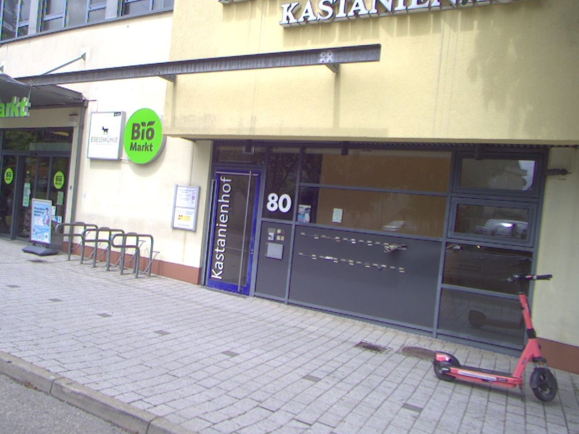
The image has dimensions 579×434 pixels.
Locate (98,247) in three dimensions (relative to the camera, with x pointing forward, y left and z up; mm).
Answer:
(10015, 4014, -628)

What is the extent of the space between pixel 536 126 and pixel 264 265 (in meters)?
4.53

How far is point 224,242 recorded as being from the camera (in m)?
9.14

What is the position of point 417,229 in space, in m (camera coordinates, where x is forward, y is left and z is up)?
(9.25, -2.23, -0.21)

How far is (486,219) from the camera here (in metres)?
10.1

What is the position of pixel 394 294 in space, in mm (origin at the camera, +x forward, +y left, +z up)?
(7840, -1559, -1130)

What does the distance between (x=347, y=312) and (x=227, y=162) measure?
3.43 metres

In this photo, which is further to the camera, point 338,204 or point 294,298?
point 338,204

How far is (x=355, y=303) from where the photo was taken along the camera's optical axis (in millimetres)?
8077

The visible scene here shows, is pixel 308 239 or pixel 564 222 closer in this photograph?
pixel 564 222

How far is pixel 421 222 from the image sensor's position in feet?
30.3

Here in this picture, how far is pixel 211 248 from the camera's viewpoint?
9256mm

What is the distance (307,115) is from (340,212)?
5.54 feet

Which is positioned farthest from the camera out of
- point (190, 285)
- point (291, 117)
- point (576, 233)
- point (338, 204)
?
point (338, 204)

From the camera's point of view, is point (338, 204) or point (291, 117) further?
point (338, 204)

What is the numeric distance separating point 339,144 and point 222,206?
243 cm

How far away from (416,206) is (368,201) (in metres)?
0.85

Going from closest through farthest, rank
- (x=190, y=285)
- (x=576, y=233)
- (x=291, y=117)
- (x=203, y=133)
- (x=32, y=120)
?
(x=576, y=233) < (x=291, y=117) < (x=203, y=133) < (x=190, y=285) < (x=32, y=120)

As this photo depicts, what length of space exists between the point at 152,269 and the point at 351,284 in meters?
4.04

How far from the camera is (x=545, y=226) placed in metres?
7.08

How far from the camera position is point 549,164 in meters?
7.08

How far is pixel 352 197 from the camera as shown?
32.1 ft

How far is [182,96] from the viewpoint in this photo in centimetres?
857
